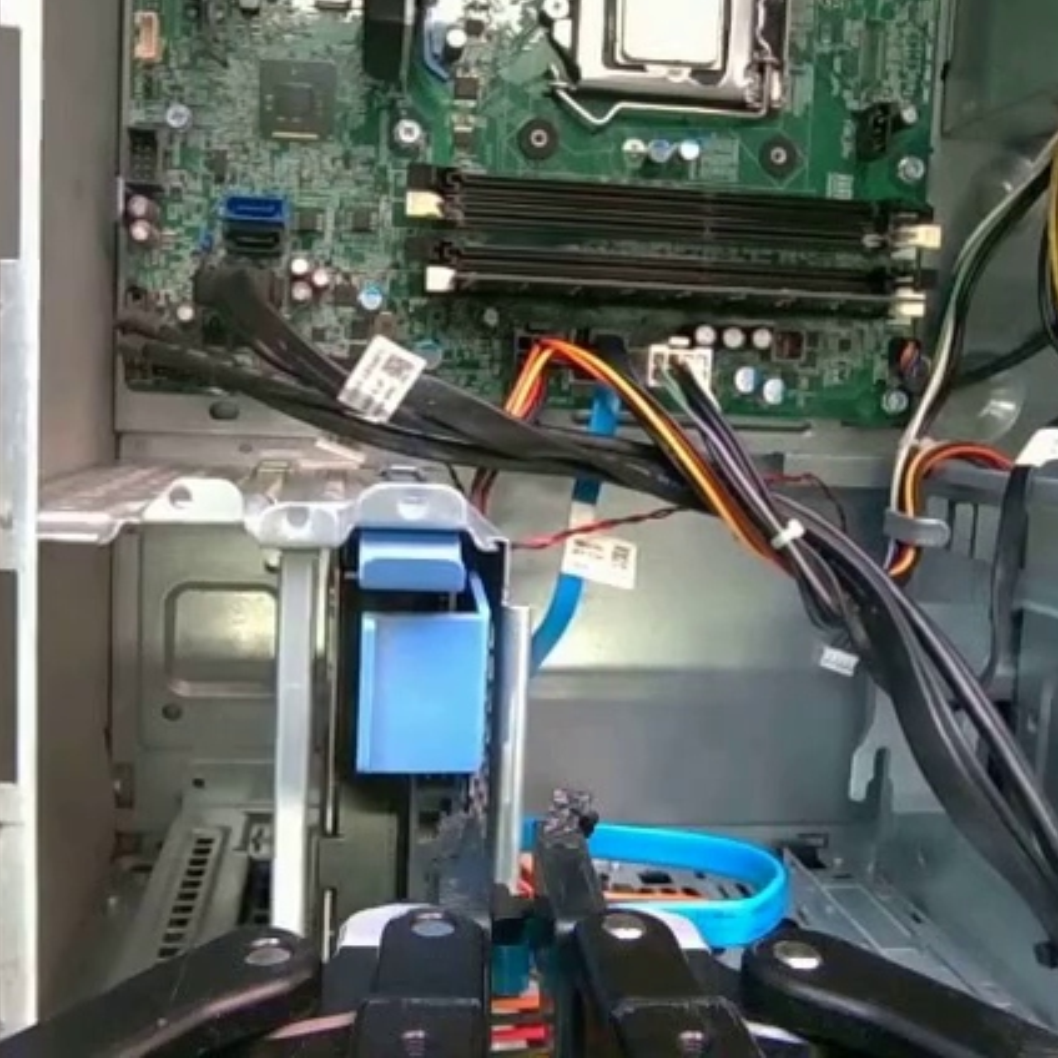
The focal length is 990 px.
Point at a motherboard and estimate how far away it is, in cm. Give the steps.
Pixel: (490, 108)
Edge pixels: (126, 123), (930, 144)
Size in pixels = sqrt((930 - 126)^2 + (144 - 123)^2) = 804 px
Physical size: about 24.3 cm
Distance = focal length * physical size / size in pixels = 990 * 24.3 / 804 = 29.9 cm
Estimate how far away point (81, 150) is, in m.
0.25
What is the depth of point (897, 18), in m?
0.30
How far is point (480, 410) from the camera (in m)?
0.23
